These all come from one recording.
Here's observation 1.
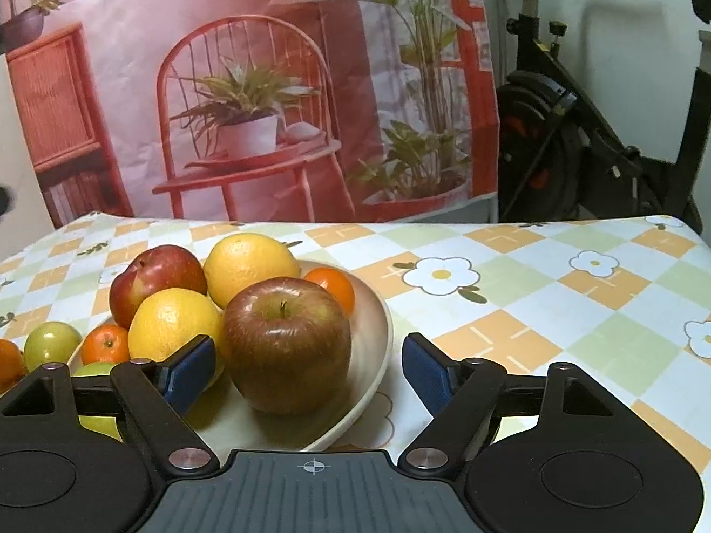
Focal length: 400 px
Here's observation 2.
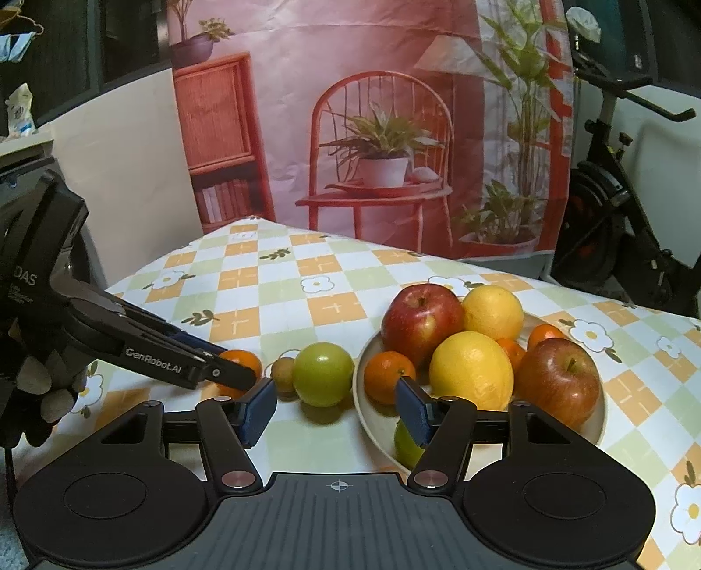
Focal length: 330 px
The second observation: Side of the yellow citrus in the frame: right.
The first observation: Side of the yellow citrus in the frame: left.
